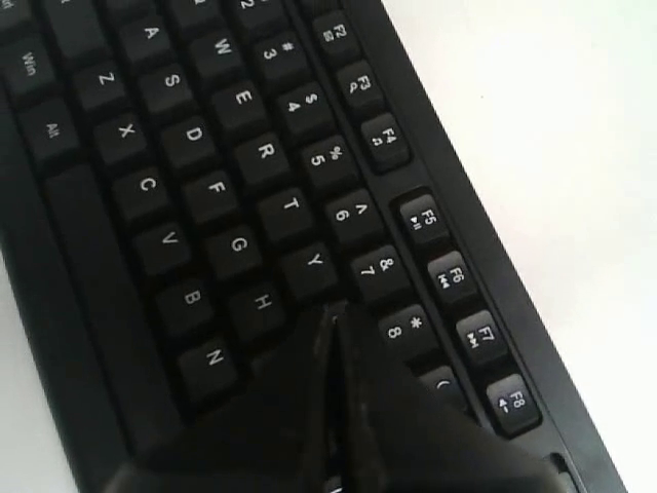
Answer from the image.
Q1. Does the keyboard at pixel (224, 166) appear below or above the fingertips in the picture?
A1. Above

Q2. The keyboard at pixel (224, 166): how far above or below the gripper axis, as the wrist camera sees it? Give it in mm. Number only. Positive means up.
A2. 36

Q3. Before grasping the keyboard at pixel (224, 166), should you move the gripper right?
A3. No

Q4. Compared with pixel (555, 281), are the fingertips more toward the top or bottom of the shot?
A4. Bottom

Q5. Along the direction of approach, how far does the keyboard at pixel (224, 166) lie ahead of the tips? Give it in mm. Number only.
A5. 53

